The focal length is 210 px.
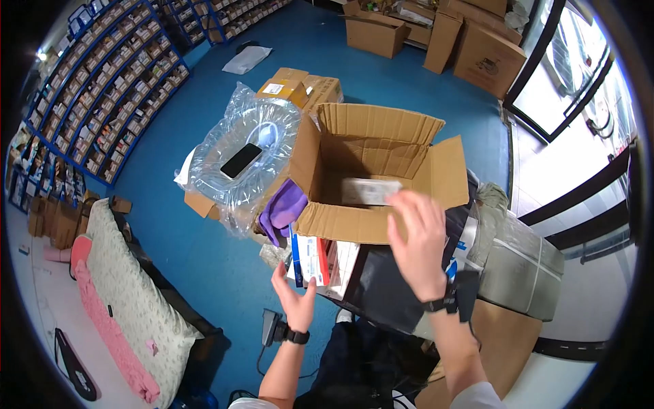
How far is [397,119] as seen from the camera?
1.324ft

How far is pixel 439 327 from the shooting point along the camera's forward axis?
0.231m

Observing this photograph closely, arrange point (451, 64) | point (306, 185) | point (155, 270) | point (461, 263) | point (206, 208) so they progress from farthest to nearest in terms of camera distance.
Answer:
point (451, 64)
point (155, 270)
point (206, 208)
point (461, 263)
point (306, 185)

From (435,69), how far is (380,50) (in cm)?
62.7

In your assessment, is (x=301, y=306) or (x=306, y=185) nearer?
(x=301, y=306)

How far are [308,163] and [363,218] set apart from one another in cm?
15.2

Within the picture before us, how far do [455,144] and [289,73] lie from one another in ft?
4.128

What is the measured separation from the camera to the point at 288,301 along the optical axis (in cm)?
35.4

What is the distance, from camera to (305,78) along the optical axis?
47.37 inches

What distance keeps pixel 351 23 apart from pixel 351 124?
212.6cm

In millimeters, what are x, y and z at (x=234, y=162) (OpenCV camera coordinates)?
(-305, -106, 658)

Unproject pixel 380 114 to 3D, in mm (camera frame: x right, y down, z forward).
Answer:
(115, -164, 403)

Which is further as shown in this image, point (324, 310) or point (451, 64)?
point (451, 64)

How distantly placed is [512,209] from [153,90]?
4.014m

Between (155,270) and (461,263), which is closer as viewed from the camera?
(461,263)

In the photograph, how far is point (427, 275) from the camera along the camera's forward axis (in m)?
0.229

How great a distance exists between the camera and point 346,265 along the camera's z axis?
499 millimetres

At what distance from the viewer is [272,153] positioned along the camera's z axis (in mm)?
579

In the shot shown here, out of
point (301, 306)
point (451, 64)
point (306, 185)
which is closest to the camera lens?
point (301, 306)

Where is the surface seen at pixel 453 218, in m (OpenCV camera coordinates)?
(0.408, 0.078, 0.571)

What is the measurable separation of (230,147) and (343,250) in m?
0.505

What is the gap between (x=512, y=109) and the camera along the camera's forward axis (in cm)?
149.8

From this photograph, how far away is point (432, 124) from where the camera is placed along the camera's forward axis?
1.255 feet
